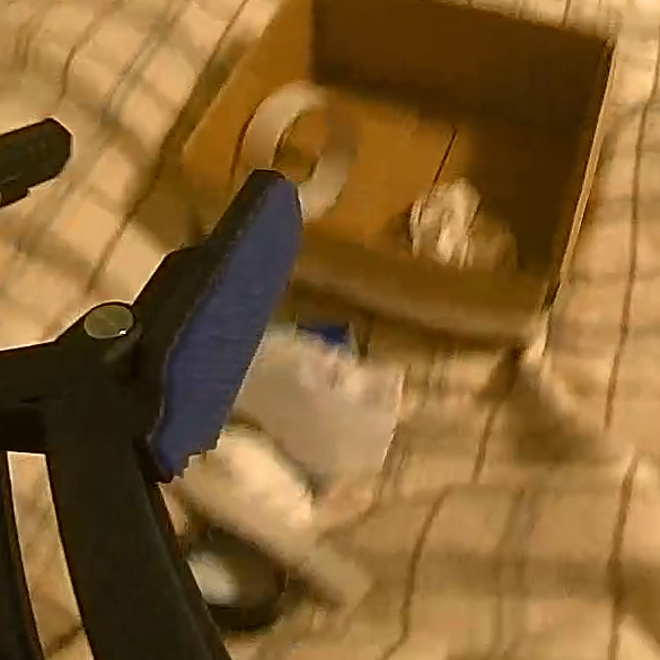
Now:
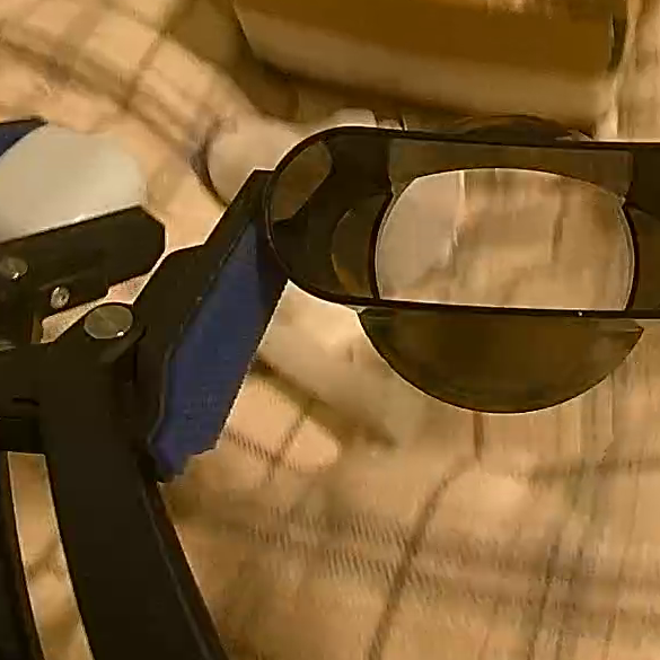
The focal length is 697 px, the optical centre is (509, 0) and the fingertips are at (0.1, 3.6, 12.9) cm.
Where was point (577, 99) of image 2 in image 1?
[509, 327]
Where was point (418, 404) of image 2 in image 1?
[357, 581]
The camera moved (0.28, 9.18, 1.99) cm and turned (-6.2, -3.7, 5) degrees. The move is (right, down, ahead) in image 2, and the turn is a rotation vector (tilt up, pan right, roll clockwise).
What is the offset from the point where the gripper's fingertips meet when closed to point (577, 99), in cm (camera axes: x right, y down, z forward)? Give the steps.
Same point in image 1: (509, 327)
Lens distortion: too large to triangulate
Depth: about 35.8 cm
Right of the camera = (x - centre x) * depth / focal length = (577 - 509) * 35.8 / 697 = 3.5 cm
Down from the camera = (y - centre y) * depth / focal length = (99 - 0) * 35.8 / 697 = 5.1 cm
From the fingertips = (right, down, depth) - fingertips = (3.5, 5.1, 35.8) - (0.1, 3.6, 12.9) = (3.4, 1.5, 22.9) cm
Between the fingers? no
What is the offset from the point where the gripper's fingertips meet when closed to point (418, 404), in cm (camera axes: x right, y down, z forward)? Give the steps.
Same point in image 1: (357, 581)
Lens distortion: too large to triangulate
Depth: about 23.1 cm
Right of the camera: about -3.4 cm
Down from the camera: about 15.3 cm
From the fingertips = (right, down, depth) - fingertips = (-3.4, 15.3, 23.1) - (0.1, 3.6, 12.9) = (-3.5, 11.7, 10.2) cm
Between the fingers? no
